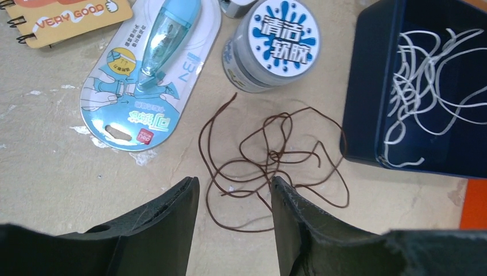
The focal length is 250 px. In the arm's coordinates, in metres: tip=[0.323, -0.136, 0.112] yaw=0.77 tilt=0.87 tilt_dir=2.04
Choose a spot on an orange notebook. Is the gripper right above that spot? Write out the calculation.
Orange notebook: pixel (49, 21)
Where the gripper would land: (205, 164)
Error right in the image ≈ -0.122 m
Error up in the image ≈ 0.114 m
Image right, in the arm's axes = (cos(yaw), sin(yaw)) = (cos(0.77), sin(0.77)) = (0.718, 0.696)
Image up, in the arm's axes = (-sin(yaw), cos(yaw)) = (-0.696, 0.718)
Move = error right · image right + error up · image up = -0.122 · (0.718, 0.696) + 0.114 · (-0.696, 0.718) = (-0.167, -0.003) m
Target = tip + move = (0.323, -0.136) + (-0.167, -0.003) = (0.156, -0.139) m
Length of the move = √((-0.167)² + (-0.003)²) = 0.167 m
Lined up (within 0.02 m)? 0.167 ≥ 0.02, so no
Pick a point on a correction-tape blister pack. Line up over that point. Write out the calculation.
Correction-tape blister pack: pixel (140, 80)
Where the gripper would land: (205, 164)
Error right in the image ≈ -0.058 m
Error up in the image ≈ 0.073 m
Image right, in the arm's axes = (cos(yaw), sin(yaw)) = (cos(0.77), sin(0.77)) = (0.718, 0.696)
Image up, in the arm's axes = (-sin(yaw), cos(yaw)) = (-0.696, 0.718)
Move = error right · image right + error up · image up = -0.058 · (0.718, 0.696) + 0.073 · (-0.696, 0.718) = (-0.092, 0.012) m
Target = tip + move = (0.323, -0.136) + (-0.092, 0.012) = (0.231, -0.124) m
Length of the move = √((-0.092)² + 0.012²) = 0.093 m
Lined up before moving (within 0.02 m)? 0.093 ≥ 0.02, so no
